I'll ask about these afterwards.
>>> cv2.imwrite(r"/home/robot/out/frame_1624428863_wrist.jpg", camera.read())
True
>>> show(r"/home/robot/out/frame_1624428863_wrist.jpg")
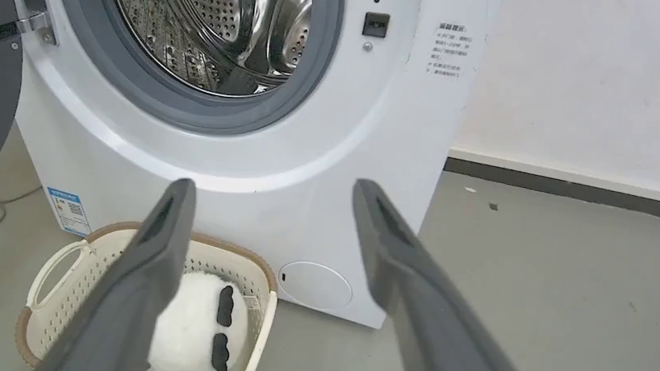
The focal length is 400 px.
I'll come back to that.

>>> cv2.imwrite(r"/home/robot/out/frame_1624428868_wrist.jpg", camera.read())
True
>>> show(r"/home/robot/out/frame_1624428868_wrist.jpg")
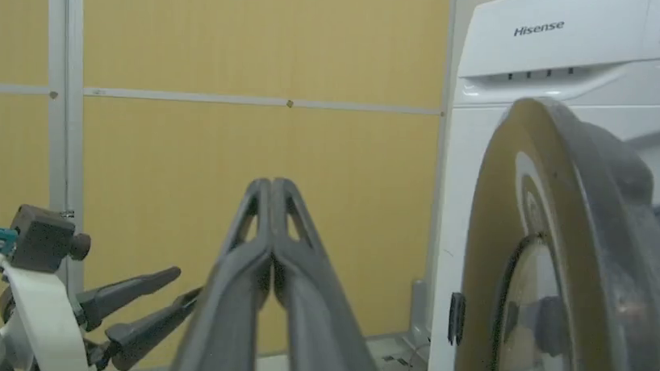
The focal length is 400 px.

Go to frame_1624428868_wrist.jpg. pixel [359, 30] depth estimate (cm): 107.1
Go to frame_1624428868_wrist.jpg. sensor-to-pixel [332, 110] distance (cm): 106.6
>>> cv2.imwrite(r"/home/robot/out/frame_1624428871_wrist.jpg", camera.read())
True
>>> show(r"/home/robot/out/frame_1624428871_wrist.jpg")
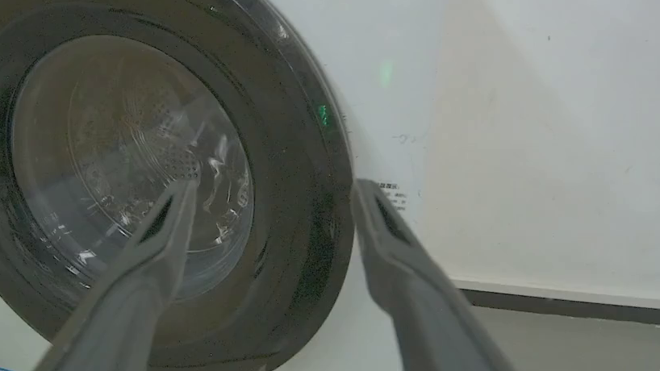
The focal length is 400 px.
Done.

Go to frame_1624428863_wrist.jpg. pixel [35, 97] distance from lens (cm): 50.2
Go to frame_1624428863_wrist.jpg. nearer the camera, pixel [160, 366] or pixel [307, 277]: pixel [160, 366]
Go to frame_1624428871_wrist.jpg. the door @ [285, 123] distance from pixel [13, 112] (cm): 32.0
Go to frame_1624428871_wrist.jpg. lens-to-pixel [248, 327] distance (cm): 41.3
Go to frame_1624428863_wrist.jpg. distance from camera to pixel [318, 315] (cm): 68.2
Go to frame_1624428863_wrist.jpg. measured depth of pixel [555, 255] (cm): 88.0
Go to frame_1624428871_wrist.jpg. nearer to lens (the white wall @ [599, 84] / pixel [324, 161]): pixel [324, 161]
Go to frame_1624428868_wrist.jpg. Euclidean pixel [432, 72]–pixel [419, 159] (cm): 25.4
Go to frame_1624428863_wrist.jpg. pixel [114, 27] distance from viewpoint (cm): 48.6
